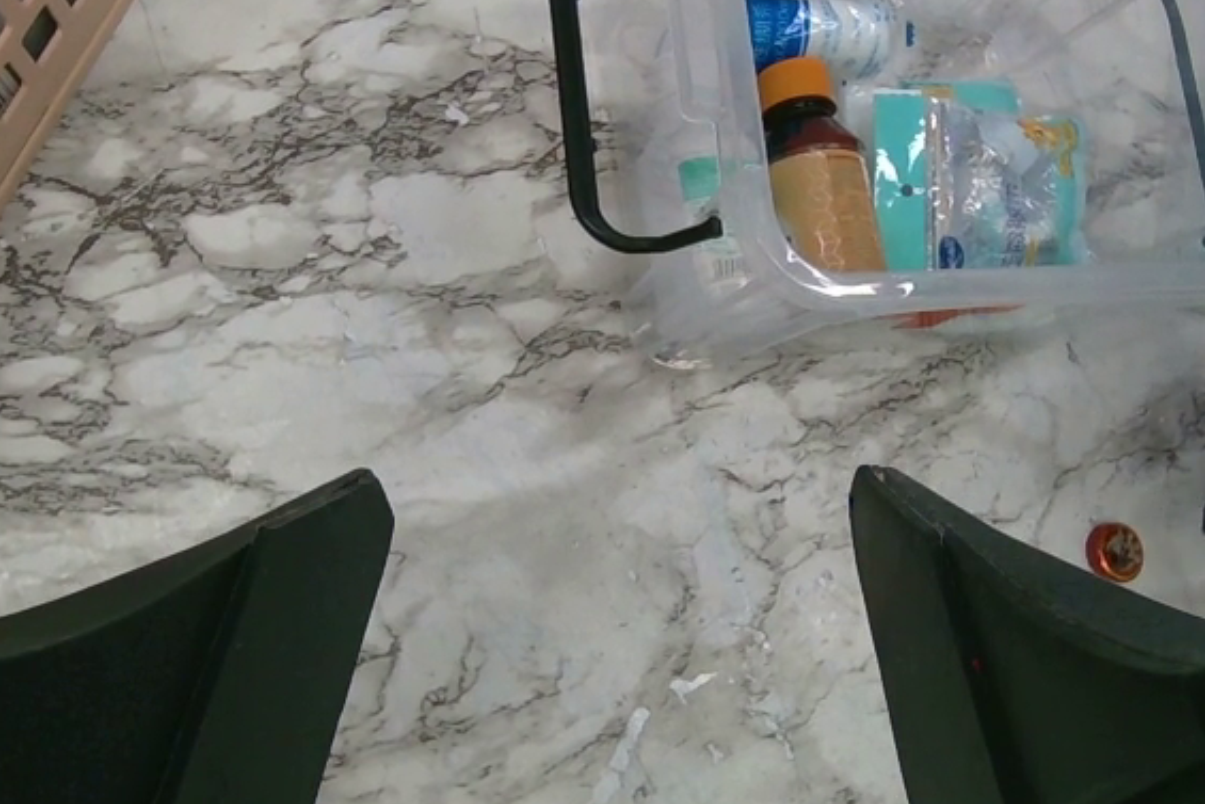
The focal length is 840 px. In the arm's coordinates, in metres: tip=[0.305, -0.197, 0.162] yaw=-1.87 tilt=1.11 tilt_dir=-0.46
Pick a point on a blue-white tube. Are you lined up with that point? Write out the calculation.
Blue-white tube: pixel (826, 24)
Going straight down, the gripper lands at: (503, 522)
Gap right in the picture ≈ 0.112 m
Gap up in the picture ≈ 0.189 m
Picture right, in the arm's axes = (cos(yaw), sin(yaw)) = (cos(-1.87), sin(-1.87)) = (-0.295, -0.956)
Picture up, in the arm's axes = (-sin(yaw), cos(yaw)) = (0.956, -0.295)
Move = gap right * picture right + gap up * picture up = 0.112 * (-0.295, -0.956) + 0.189 * (0.956, -0.295) = (0.148, -0.163) m
Target = tip + move = (0.305, -0.197) + (0.148, -0.163) = (0.453, -0.360) m
Distance to move = sqrt(0.148^2 + (-0.163)^2) = 0.220 m
Lined up (within 0.02 m)? 0.220 >= 0.02, so no
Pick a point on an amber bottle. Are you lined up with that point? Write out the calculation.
Amber bottle: pixel (822, 190)
Going straight down, the gripper lands at: (503, 522)
Gap right in the picture ≈ 0.103 m
Gap up in the picture ≈ 0.114 m
Picture right, in the arm's axes = (cos(yaw), sin(yaw)) = (cos(-1.87), sin(-1.87)) = (-0.295, -0.956)
Picture up, in the arm's axes = (-sin(yaw), cos(yaw)) = (0.956, -0.295)
Move = gap right * picture right + gap up * picture up = 0.103 * (-0.295, -0.956) + 0.114 * (0.956, -0.295) = (0.079, -0.132) m
Target = tip + move = (0.305, -0.197) + (0.079, -0.132) = (0.384, -0.329) m
Distance to move = sqrt(0.079^2 + (-0.132)^2) = 0.154 m
Lined up (within 0.02 m)? 0.154 >= 0.02, so no
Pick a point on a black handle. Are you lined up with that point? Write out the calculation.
Black handle: pixel (581, 116)
Going straight down, the gripper lands at: (503, 522)
Gap right in the picture ≈ 0.007 m
Gap up in the picture ≈ 0.107 m
Picture right, in the arm's axes = (cos(yaw), sin(yaw)) = (cos(-1.87), sin(-1.87)) = (-0.295, -0.956)
Picture up, in the arm's axes = (-sin(yaw), cos(yaw)) = (0.956, -0.295)
Move = gap right * picture right + gap up * picture up = 0.007 * (-0.295, -0.956) + 0.107 * (0.956, -0.295) = (0.100, -0.038) m
Target = tip + move = (0.305, -0.197) + (0.100, -0.038) = (0.405, -0.235) m
Distance to move = sqrt(0.100^2 + (-0.038)^2) = 0.107 m
Lined up (within 0.02 m)? 0.107 >= 0.02, so no
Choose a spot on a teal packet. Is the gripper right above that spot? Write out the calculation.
Teal packet: pixel (971, 180)
Going straight down, the gripper lands at: (503, 522)
Gap right in the picture ≈ 0.171 m
Gap up in the picture ≈ 0.130 m
Picture right, in the arm's axes = (cos(yaw), sin(yaw)) = (cos(-1.87), sin(-1.87)) = (-0.295, -0.956)
Picture up, in the arm's axes = (-sin(yaw), cos(yaw)) = (0.956, -0.295)
Move = gap right * picture right + gap up * picture up = 0.171 * (-0.295, -0.956) + 0.130 * (0.956, -0.295) = (0.074, -0.202) m
Target = tip + move = (0.305, -0.197) + (0.074, -0.202) = (0.379, -0.399) m
Distance to move = sqrt(0.074^2 + (-0.202)^2) = 0.215 m
Lined up (within 0.02 m)? 0.215 >= 0.02, so no
